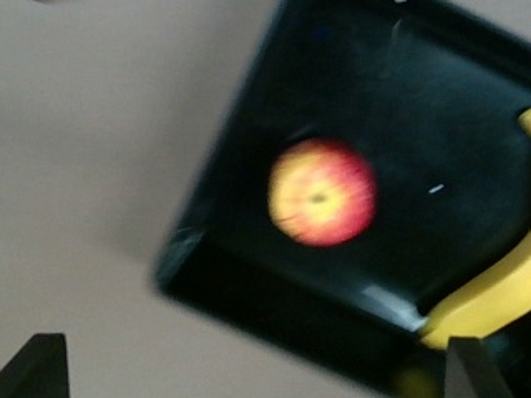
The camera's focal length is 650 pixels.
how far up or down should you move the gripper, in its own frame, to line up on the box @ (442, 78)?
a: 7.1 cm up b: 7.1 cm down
a
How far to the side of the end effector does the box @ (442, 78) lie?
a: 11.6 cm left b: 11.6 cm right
b
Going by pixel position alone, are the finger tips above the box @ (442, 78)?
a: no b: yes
a
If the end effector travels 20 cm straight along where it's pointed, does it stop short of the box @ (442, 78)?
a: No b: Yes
b
